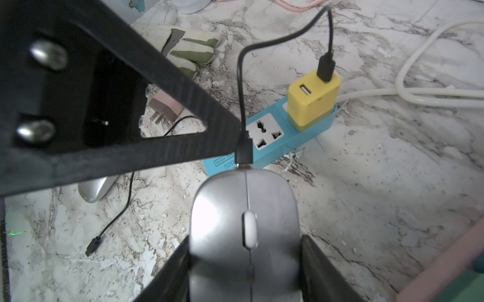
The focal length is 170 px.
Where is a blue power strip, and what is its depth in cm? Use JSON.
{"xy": [293, 139], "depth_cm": 18.1}
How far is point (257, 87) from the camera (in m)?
0.256
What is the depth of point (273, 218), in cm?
7.7
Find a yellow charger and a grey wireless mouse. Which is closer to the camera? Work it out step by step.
Yellow charger: pixel (313, 95), depth ≈ 14.4 cm
Grey wireless mouse: pixel (244, 240), depth ≈ 7.4 cm
Depths: 7.4 < 14.4
Closer: grey wireless mouse
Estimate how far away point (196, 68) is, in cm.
29.1
